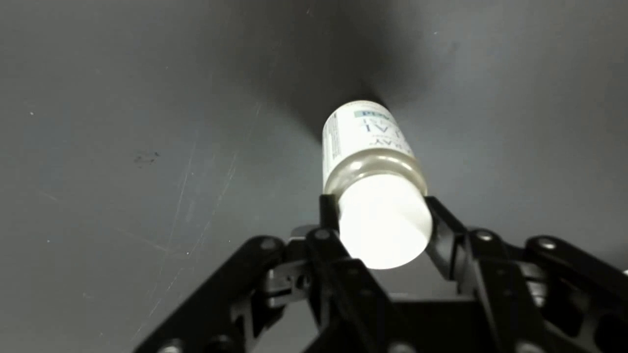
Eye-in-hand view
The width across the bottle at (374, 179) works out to 0.04 m.
